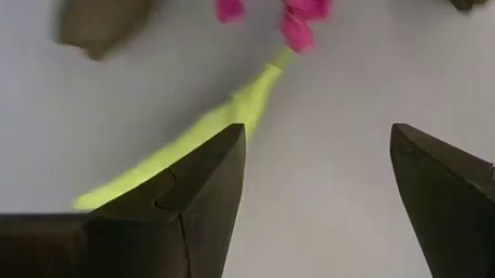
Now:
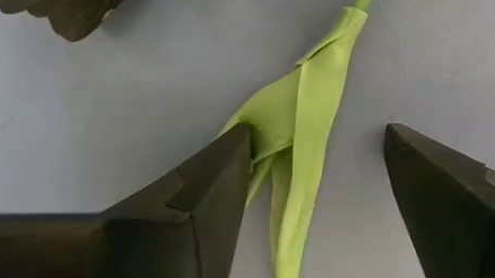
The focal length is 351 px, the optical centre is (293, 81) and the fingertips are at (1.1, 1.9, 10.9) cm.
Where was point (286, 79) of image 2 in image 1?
[227, 107]
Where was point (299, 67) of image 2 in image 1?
[234, 100]
